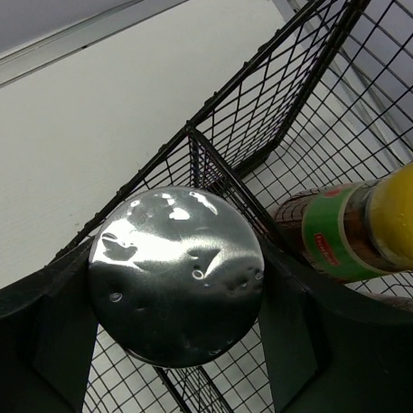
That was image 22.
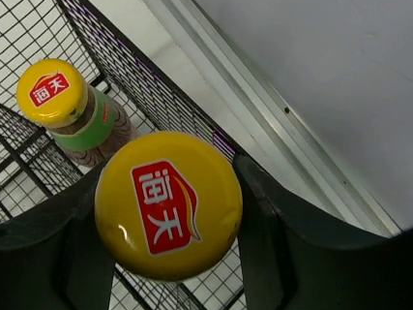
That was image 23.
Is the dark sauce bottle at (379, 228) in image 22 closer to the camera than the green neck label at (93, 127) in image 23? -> Yes.
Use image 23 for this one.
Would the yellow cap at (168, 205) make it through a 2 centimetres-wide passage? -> No.
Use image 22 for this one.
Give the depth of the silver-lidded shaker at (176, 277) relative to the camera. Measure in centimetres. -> Around 10.8 centimetres.
